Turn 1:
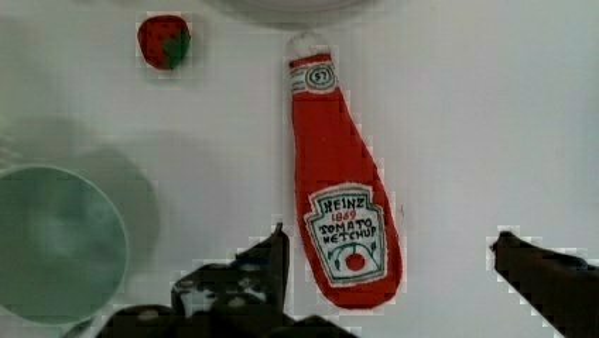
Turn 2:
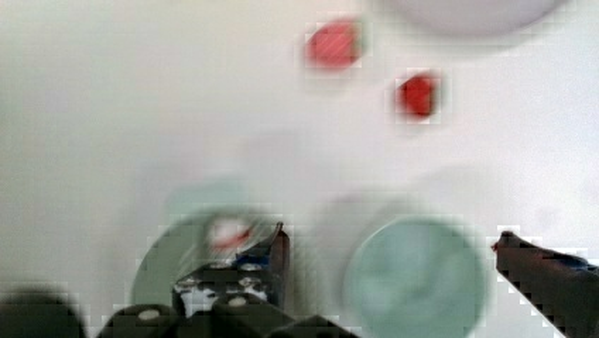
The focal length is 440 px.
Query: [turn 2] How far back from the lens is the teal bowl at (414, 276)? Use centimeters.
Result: 41.9 centimetres
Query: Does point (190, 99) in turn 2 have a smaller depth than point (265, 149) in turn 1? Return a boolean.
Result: false
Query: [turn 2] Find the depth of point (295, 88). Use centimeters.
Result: 42.0 centimetres
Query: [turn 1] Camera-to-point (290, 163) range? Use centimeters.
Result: 35.6 centimetres
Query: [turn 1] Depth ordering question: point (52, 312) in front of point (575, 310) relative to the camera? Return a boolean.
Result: false
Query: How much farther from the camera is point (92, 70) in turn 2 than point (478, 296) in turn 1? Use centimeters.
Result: 7.1 centimetres
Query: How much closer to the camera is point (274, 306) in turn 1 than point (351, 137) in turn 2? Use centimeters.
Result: 31.8 centimetres
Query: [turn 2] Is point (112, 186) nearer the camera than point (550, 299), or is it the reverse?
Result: point (550, 299)
